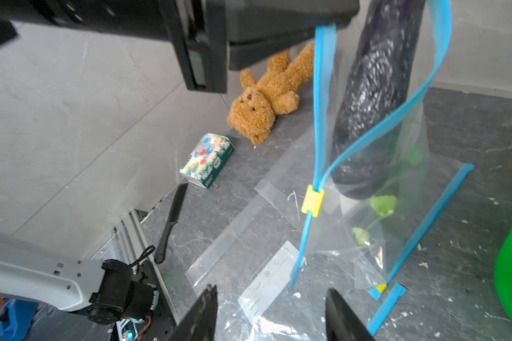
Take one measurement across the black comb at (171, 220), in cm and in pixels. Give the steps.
Actual size ≈ 21.3 cm
Opposite edges: (157, 263), (184, 183)
Size in the image = √((184 − 157)² + (263 − 183)²) = 84 px
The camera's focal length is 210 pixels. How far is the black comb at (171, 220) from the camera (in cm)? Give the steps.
Depth = focal length × actual size ÷ size in the image = 210 × 21.3 ÷ 84 = 53.2 cm
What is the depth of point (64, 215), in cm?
56.5
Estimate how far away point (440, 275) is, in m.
0.30
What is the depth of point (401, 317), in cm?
29.5
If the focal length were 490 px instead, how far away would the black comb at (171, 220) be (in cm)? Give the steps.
Depth = focal length × actual size ÷ size in the image = 490 × 21.3 ÷ 84 = 124.2 cm
